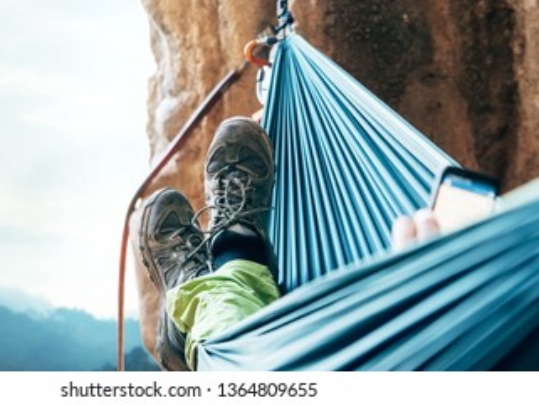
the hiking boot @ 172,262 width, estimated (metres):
0.1
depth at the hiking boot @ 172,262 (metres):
1.8
